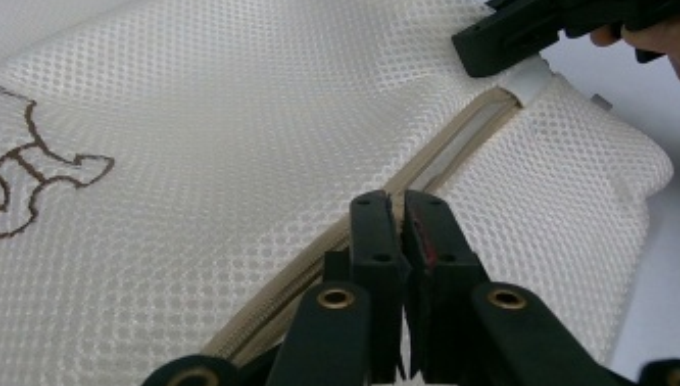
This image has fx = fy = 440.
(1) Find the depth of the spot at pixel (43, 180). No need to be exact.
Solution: 19 centimetres.
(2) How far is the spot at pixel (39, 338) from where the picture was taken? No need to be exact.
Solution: 15 centimetres.
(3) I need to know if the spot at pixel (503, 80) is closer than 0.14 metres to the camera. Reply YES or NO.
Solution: NO.
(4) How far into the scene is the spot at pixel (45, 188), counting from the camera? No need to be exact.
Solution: 18 centimetres.
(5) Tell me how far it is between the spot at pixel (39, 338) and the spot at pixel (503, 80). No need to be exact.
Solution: 22 centimetres.
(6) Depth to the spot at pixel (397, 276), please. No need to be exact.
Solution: 8 centimetres.
